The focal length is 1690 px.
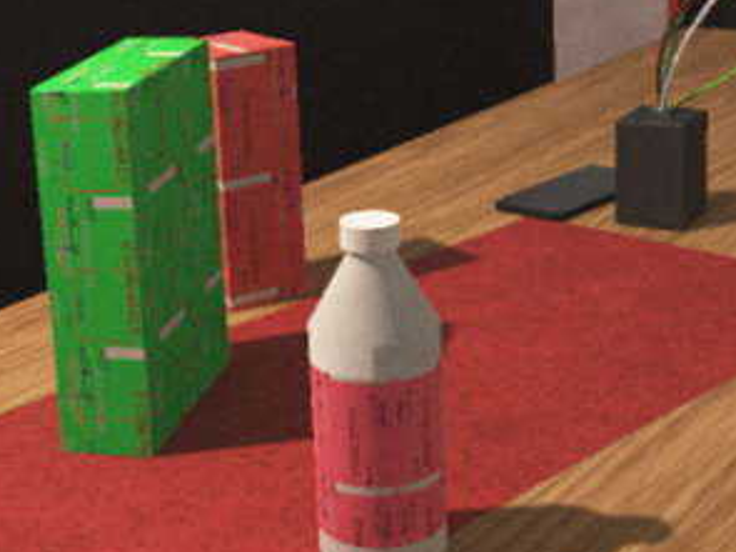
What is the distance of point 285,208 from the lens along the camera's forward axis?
1264 millimetres

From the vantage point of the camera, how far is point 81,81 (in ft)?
3.207

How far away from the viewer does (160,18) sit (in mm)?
1710

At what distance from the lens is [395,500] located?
86.0 centimetres

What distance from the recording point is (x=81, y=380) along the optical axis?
3.321 feet

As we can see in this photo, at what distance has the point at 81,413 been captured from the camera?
3.344 feet

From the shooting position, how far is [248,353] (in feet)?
3.864

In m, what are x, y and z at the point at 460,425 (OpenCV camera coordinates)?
(0.056, 0.091, 1.046)

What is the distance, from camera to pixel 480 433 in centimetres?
103.4

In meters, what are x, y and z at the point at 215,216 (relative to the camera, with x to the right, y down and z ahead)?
(-0.101, -0.040, 1.123)

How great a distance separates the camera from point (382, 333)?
2.736 feet

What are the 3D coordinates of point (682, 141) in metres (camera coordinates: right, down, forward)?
(0.256, -0.110, 1.379)
